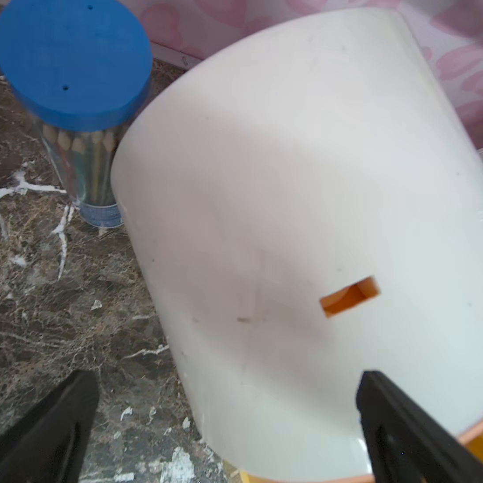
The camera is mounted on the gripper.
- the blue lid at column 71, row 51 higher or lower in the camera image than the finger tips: Higher.
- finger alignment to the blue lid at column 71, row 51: Left 73 mm, up 91 mm.
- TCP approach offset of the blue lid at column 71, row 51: 94 mm.
